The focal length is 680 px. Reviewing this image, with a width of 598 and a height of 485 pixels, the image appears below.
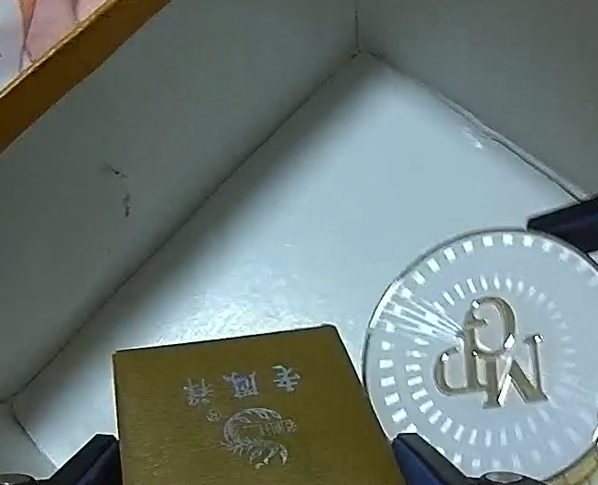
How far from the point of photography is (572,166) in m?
0.251

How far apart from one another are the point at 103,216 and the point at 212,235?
5.1cm

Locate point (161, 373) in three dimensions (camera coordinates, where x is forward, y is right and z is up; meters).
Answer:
(0.148, -0.030, -0.029)

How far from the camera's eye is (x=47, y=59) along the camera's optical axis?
0.163m

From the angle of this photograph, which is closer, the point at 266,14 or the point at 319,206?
the point at 266,14

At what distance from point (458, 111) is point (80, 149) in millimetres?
155

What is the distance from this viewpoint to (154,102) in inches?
8.10

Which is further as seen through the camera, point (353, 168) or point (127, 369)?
point (353, 168)

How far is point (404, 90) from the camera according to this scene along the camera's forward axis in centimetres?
27.9

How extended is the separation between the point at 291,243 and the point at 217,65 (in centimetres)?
7.2

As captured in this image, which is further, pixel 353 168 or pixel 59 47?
pixel 353 168

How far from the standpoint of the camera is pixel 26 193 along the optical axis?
182 millimetres

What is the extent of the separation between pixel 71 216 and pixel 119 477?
0.098 m

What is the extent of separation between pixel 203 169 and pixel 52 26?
0.127 metres

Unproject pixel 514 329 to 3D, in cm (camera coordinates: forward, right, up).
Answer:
(16.8, 5.5, -2.2)

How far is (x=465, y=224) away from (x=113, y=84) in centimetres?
13.7

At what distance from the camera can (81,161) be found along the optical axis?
0.194m

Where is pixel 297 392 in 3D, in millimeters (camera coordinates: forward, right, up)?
(147, 0, -33)

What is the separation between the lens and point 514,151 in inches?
10.32

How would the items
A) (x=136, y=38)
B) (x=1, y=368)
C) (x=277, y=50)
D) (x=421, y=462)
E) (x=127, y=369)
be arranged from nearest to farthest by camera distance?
(x=421, y=462)
(x=127, y=369)
(x=136, y=38)
(x=1, y=368)
(x=277, y=50)

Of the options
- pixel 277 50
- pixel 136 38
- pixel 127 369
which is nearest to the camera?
pixel 127 369

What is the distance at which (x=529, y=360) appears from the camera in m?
0.164

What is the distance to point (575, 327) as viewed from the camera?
0.164 m
